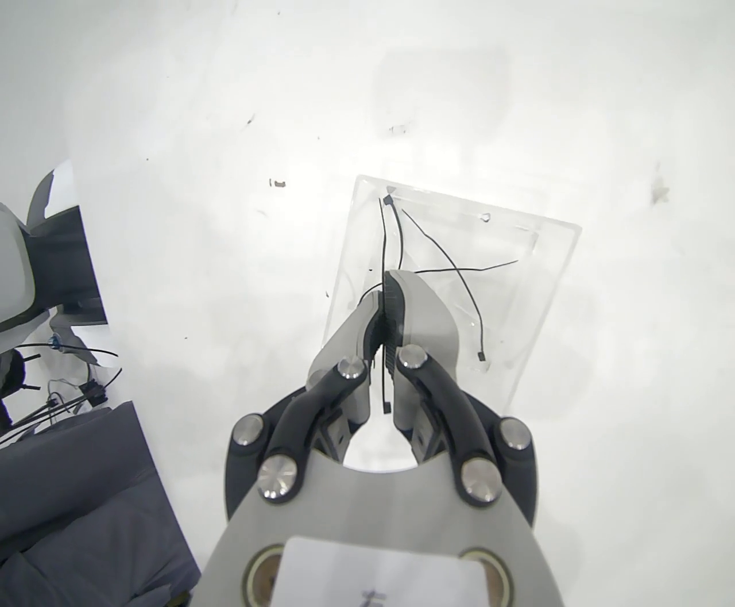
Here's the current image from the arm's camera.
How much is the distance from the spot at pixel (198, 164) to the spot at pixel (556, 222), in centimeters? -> 22.6 centimeters
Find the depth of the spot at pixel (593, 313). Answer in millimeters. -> 145 millimeters
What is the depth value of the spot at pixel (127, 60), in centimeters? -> 17.7 centimeters
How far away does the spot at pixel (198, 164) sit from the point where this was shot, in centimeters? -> 18.1 centimeters
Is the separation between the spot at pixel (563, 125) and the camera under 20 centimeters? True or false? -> true
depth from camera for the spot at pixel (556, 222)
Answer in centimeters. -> 14.1 centimeters
